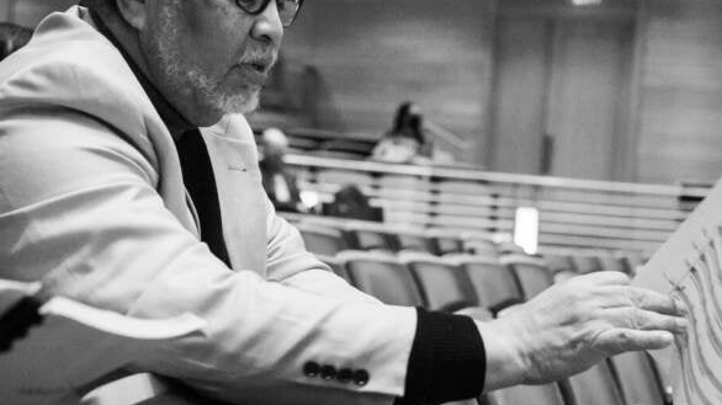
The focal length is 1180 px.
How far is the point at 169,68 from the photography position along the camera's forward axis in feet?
4.43

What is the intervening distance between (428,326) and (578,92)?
11.4 meters

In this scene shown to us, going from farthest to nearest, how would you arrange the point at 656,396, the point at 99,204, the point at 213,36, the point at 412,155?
the point at 412,155, the point at 656,396, the point at 213,36, the point at 99,204

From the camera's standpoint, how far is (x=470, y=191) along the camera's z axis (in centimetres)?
1003

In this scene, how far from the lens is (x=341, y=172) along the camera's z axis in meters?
10.2

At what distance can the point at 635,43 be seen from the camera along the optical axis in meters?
11.8

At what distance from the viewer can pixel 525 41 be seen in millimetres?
12194

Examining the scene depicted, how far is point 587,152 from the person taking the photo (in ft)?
39.9

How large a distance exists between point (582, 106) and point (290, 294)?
1148cm

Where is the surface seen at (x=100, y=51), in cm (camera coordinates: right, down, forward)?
(-25, -15, 116)

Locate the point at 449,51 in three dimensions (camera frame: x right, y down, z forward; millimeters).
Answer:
(918, -1579, 12265)

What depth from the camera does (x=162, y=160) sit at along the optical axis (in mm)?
1144

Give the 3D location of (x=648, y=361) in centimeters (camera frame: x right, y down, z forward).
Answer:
(65, 36, 264)

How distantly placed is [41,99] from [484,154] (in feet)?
37.1

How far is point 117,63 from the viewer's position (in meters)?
1.15

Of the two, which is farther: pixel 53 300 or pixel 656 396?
pixel 656 396

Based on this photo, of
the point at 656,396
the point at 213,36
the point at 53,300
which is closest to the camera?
the point at 53,300

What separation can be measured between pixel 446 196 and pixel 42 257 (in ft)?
28.7

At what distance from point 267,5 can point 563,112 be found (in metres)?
11.1

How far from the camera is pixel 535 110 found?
40.2 ft

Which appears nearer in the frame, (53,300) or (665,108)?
(53,300)

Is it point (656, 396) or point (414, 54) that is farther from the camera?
point (414, 54)

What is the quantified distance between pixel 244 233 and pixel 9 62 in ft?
1.18
